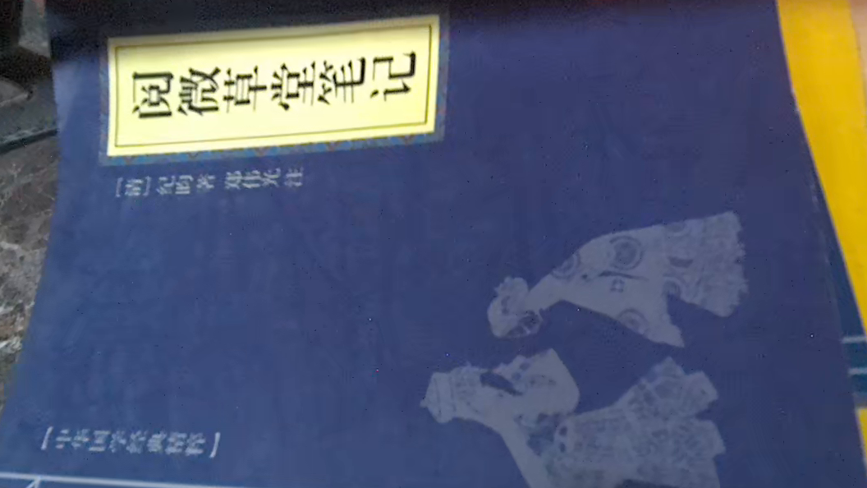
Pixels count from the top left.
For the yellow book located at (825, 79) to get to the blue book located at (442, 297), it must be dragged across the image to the left.
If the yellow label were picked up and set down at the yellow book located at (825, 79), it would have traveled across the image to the right.
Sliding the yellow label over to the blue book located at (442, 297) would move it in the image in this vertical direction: down.
